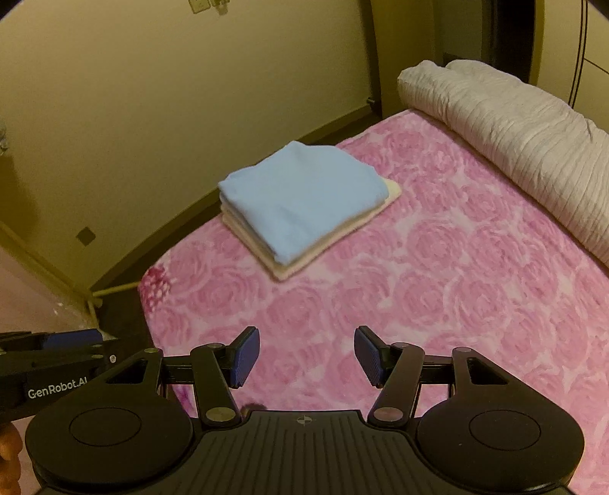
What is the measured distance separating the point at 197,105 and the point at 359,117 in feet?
3.509

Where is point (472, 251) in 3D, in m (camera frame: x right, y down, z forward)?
(0.337, 0.003, 0.503)

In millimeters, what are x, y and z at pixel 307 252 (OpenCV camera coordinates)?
(5, 9, 521)

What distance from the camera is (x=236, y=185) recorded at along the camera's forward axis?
0.560 meters

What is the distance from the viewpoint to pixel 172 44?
881mm

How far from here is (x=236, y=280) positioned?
0.540 m

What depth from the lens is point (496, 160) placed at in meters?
0.586

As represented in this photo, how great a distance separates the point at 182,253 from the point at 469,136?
0.783m

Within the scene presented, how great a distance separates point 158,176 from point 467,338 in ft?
4.536

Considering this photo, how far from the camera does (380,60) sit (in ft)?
4.556

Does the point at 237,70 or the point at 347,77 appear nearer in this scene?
the point at 237,70

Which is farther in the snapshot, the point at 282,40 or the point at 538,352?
the point at 282,40

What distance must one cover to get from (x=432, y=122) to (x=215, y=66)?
0.961 metres

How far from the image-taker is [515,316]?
403 mm

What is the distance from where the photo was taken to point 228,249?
23.11 inches

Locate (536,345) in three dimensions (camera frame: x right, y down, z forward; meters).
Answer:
(0.412, 0.165, 0.360)

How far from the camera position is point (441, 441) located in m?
0.044

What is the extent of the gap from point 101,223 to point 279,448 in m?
1.496

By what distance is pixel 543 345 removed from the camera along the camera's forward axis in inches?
13.97

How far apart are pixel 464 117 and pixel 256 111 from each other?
1053mm

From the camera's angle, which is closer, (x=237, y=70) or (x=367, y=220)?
(x=367, y=220)

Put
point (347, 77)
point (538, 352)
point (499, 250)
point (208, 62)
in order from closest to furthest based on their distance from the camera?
point (538, 352) < point (499, 250) < point (208, 62) < point (347, 77)

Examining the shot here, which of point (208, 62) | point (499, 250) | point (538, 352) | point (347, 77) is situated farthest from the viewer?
point (347, 77)
